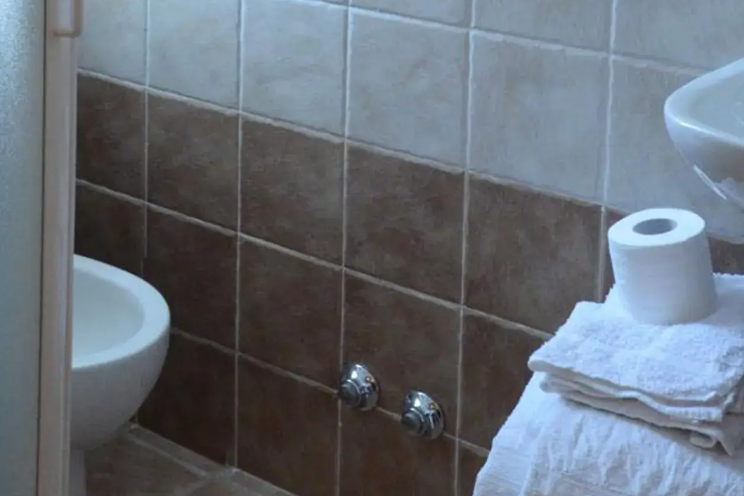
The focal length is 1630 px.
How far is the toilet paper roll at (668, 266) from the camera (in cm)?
182.1
